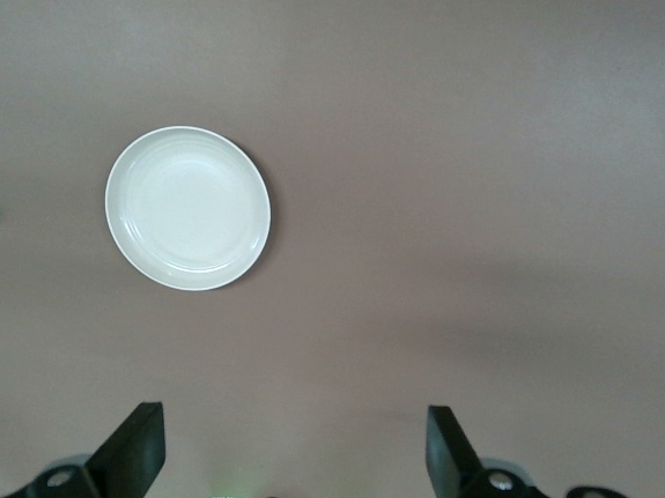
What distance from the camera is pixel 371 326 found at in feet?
1.938

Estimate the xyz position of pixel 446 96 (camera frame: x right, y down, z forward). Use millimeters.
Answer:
(132, -176, 516)

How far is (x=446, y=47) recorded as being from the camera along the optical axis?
50.2 cm

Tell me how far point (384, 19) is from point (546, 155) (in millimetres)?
246

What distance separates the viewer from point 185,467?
25.82 inches

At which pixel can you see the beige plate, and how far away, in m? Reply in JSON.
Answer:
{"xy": [187, 208], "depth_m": 0.551}

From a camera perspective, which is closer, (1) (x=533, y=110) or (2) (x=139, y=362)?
(1) (x=533, y=110)

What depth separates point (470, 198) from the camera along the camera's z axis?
21.46 inches

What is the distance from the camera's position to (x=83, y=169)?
54.5cm

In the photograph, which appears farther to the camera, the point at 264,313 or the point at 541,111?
the point at 264,313

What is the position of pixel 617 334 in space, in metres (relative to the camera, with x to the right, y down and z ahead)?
(0.375, 0.113, 0.586)

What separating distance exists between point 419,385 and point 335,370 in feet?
0.382

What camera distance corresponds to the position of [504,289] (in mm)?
574

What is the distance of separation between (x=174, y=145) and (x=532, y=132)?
1.380ft

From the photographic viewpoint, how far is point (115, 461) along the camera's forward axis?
0.114 m

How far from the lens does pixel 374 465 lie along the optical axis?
0.648m

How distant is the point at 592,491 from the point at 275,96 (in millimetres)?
496

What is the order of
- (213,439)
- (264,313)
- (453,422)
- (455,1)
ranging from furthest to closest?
(213,439)
(264,313)
(455,1)
(453,422)
